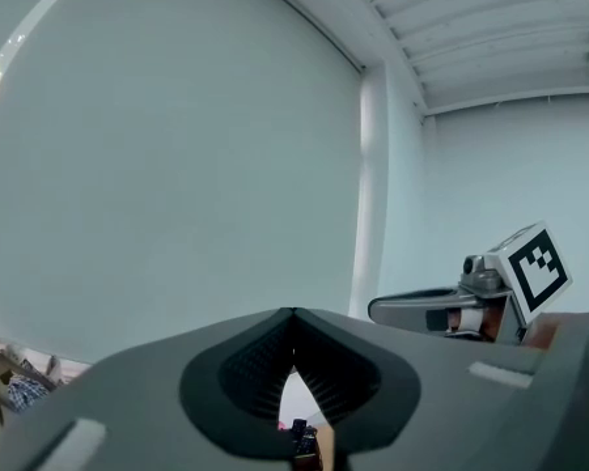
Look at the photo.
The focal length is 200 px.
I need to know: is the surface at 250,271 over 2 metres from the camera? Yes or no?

no

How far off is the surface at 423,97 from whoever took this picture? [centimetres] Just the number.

152

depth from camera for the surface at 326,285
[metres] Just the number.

1.03

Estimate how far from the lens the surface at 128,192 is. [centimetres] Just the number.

46

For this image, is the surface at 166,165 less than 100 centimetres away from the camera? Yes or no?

yes

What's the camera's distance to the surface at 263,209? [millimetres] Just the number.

757

